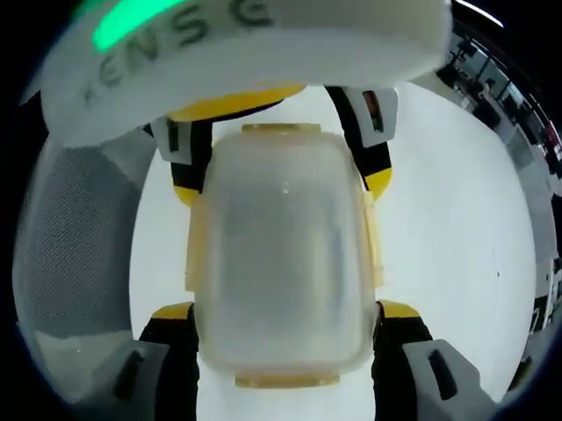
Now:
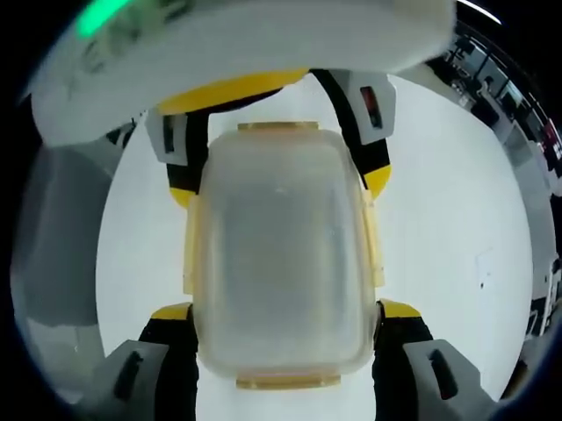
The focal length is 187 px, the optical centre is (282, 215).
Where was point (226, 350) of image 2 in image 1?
moved
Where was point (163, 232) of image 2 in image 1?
hidden
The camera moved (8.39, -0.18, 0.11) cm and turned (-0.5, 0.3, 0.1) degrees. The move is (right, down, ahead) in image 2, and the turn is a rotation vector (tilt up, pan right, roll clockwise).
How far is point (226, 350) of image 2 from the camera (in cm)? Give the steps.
Same point in image 1: it moved, so can't triangulate
Depth ≈ 7.3 cm
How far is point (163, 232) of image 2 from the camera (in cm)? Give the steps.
Same point in image 1: hidden, so can't triangulate
Depth ≈ 17.4 cm
